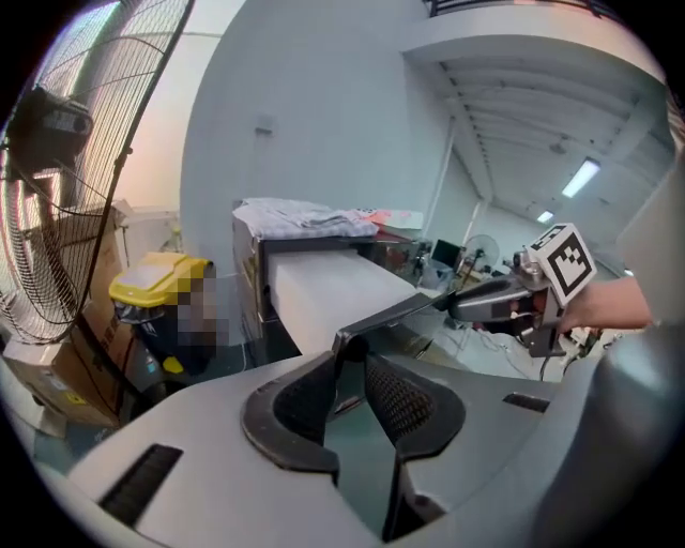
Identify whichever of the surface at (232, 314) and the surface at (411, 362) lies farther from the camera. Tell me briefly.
It's the surface at (232, 314).
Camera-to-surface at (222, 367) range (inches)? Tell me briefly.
The camera is 28.2 inches from the surface at (222, 367).
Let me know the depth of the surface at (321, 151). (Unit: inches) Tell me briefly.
Maybe 32.5 inches.
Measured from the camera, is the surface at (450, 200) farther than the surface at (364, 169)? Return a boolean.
true
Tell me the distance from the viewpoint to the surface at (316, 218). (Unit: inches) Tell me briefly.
Its depth is about 8.9 inches.
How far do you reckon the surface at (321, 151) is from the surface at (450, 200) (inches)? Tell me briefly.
Roughly 99.6 inches.
